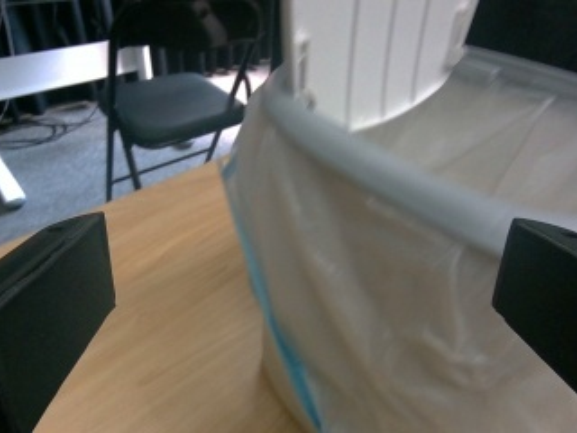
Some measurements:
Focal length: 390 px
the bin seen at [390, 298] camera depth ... 16 cm
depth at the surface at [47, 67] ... 157 cm
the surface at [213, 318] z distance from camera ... 38 cm
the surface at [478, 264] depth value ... 13 cm
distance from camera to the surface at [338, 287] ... 18 cm
